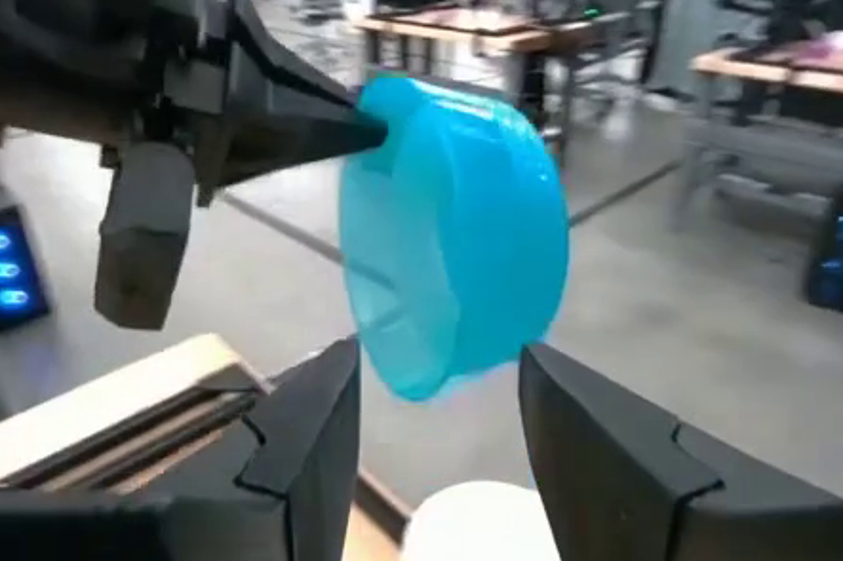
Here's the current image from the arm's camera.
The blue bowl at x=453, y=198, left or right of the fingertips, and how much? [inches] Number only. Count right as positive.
0.4
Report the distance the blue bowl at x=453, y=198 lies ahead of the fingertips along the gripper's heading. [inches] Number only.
3.8
